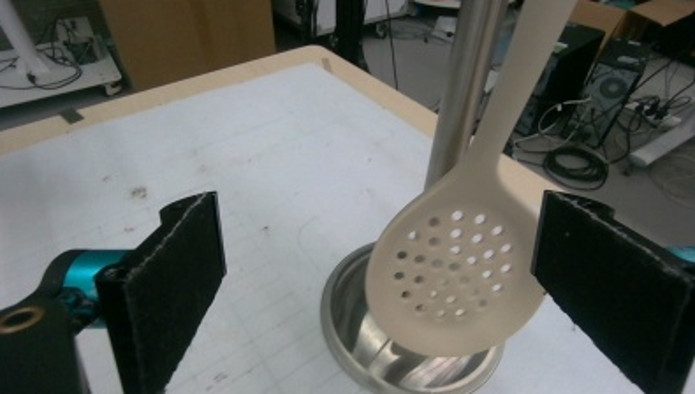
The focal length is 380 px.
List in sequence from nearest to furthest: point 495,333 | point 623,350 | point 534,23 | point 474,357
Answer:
point 623,350 < point 534,23 < point 495,333 < point 474,357

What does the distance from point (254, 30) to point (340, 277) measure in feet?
5.946

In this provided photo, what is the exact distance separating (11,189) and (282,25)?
2110 millimetres

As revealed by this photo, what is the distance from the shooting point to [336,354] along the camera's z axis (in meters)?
0.286

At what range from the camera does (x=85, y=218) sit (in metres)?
0.382

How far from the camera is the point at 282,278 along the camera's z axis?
0.336 meters

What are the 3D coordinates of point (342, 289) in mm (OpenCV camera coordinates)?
(-5, 78, 325)

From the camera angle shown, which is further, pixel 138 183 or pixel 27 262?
pixel 138 183

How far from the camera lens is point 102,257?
7.2cm

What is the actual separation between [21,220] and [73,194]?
0.051 metres

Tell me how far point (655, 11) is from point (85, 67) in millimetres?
2872

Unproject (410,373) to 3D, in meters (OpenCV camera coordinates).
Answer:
(0.045, 0.126, 0.274)

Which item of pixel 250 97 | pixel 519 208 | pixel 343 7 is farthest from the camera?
pixel 343 7

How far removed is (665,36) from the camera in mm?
2166

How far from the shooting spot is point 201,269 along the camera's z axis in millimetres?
85

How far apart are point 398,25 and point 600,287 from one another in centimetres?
281.1

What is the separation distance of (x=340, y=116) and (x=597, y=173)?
4.344 feet

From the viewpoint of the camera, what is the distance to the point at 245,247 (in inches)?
14.22

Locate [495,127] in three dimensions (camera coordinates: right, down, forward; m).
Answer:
(0.060, -0.028, 0.156)

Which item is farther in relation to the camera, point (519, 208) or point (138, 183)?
point (138, 183)

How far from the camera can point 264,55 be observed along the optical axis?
6.375 ft

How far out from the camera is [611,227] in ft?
0.236
